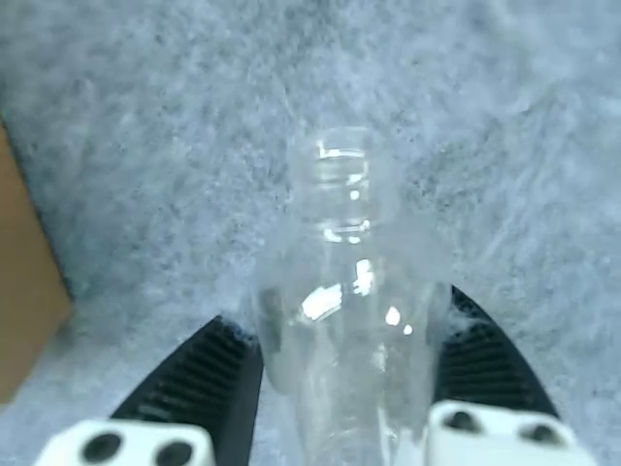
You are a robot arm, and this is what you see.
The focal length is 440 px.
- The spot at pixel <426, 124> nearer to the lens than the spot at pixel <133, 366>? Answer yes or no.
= Yes.
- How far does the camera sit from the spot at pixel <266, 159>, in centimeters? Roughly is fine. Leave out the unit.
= 12
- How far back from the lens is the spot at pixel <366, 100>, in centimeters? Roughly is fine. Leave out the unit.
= 11
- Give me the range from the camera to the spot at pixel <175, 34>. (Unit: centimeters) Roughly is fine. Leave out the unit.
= 10
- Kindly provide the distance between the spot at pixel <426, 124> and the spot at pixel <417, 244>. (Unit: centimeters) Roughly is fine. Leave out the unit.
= 3
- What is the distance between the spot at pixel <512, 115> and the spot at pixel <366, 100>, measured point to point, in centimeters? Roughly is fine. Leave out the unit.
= 4
